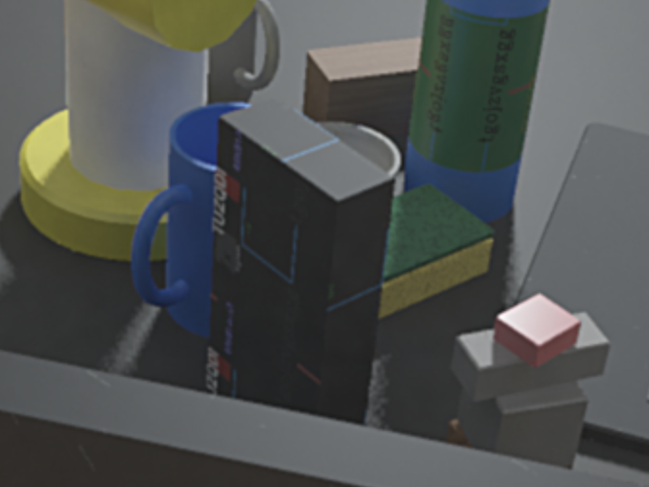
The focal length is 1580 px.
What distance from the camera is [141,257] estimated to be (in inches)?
33.92

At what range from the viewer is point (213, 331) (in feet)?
2.799

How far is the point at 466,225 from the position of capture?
38.35 inches

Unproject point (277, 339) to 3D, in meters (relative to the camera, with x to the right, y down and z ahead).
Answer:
(-0.024, 0.049, 0.807)

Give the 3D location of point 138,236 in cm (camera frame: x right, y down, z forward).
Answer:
(-9.9, -0.3, 85.7)

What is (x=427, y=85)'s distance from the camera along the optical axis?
995mm

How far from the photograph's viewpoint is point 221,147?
2.581 ft

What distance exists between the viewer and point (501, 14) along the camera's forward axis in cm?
94.6

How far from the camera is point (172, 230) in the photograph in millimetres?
896

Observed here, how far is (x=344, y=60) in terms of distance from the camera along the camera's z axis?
1.092 meters

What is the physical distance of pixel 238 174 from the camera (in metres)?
0.783
